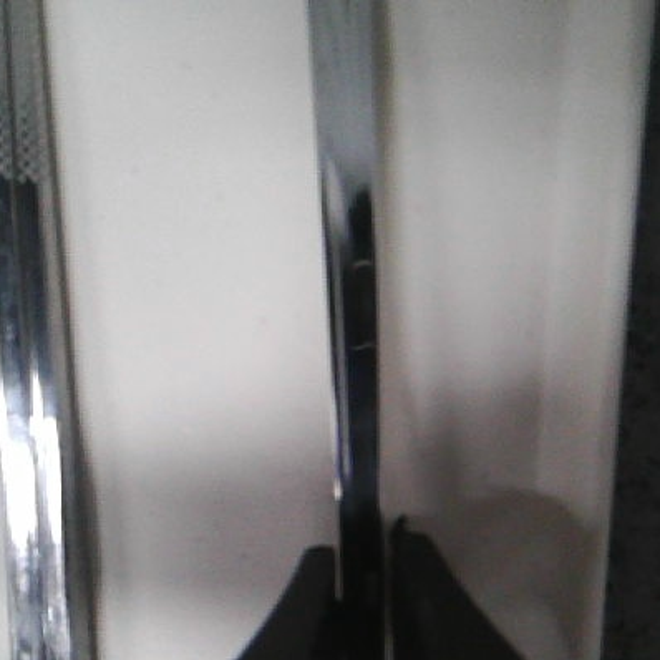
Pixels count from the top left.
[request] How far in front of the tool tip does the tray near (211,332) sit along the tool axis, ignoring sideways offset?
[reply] 22 mm
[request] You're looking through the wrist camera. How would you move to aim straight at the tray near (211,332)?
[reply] left 25 mm / up 34 mm
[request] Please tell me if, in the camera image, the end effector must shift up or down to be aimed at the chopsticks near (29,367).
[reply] up
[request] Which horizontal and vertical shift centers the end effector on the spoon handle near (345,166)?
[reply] left 4 mm / up 58 mm
